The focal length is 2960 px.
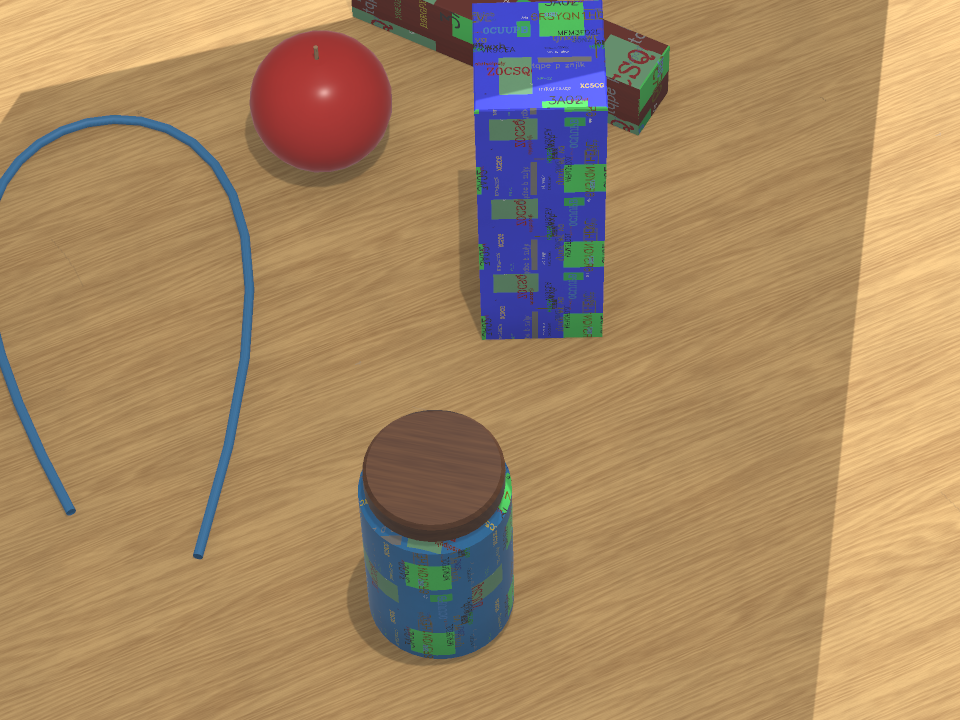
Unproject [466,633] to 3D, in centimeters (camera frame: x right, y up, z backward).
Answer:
(-0.7, -14.4, -156.0)

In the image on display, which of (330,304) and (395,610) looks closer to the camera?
(395,610)

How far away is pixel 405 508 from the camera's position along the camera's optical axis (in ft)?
4.858

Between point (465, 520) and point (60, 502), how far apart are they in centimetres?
27.9

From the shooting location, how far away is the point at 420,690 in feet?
5.161

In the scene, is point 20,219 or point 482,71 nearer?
point 482,71

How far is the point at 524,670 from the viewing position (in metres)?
1.579

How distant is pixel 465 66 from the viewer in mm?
1820

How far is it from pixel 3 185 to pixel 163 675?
1.146 ft

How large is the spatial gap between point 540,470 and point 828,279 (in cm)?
21.3

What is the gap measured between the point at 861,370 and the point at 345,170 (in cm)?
33.3

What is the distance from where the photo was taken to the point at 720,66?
5.956 feet

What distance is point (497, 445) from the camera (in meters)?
1.502

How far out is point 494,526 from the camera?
4.909 ft

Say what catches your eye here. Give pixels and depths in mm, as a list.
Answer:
- box [540,167]: 1572 mm

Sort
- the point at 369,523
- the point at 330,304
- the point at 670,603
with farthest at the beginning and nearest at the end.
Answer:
the point at 330,304 → the point at 670,603 → the point at 369,523

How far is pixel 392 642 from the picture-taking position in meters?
1.582

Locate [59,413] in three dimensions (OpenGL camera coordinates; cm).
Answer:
(-23.8, -3.0, -167.9)
